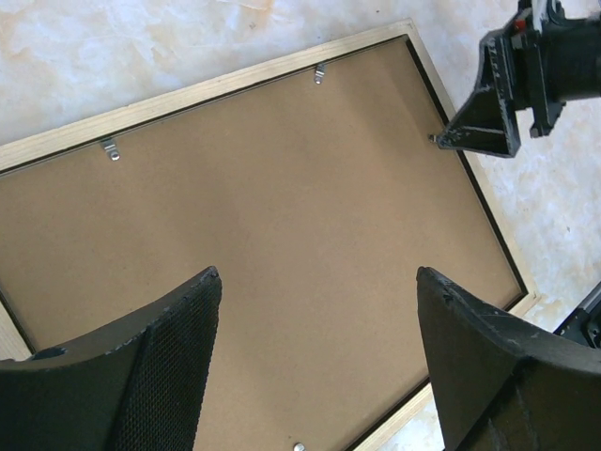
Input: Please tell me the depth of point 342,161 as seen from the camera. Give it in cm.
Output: 38.2 centimetres
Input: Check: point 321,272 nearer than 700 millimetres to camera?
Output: yes
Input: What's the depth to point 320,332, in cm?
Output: 35.2 centimetres
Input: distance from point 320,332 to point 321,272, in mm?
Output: 51 millimetres
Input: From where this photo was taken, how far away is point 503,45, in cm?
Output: 28.8 centimetres
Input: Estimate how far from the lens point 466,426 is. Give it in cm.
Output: 9.7 centimetres
